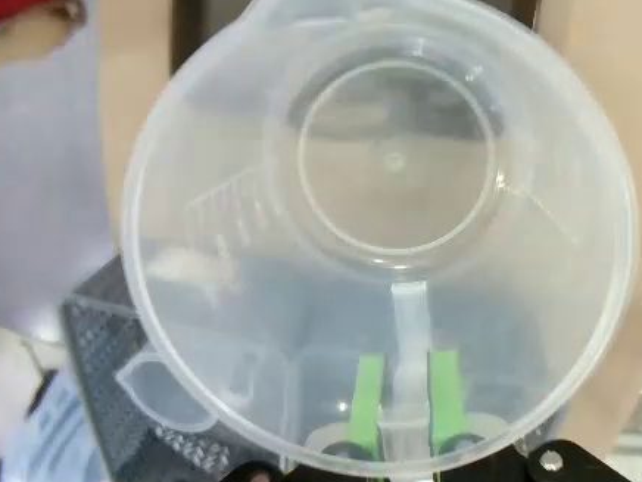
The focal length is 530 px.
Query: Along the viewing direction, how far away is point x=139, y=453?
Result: about 626 mm
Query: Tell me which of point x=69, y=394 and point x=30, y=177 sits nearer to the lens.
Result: point x=69, y=394
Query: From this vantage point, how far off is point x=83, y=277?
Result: about 1842 mm
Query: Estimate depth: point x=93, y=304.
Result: about 434 mm
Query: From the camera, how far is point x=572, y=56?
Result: about 378 mm
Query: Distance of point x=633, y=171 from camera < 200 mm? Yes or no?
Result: no
